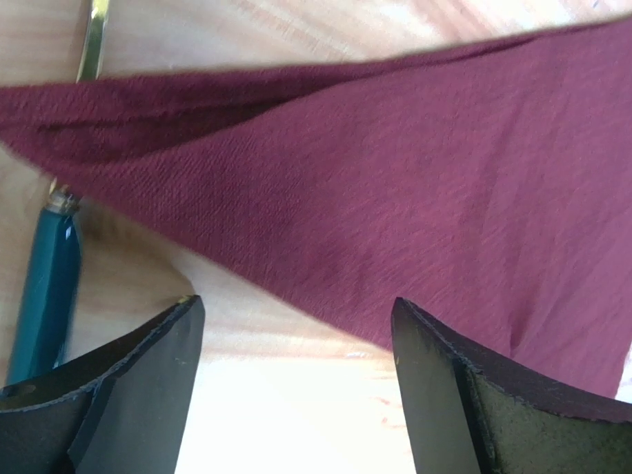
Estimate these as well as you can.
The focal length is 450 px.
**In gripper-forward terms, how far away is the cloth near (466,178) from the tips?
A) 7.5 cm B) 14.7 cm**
A

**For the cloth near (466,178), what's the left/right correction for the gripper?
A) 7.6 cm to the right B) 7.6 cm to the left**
A

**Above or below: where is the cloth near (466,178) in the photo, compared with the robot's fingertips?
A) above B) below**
A

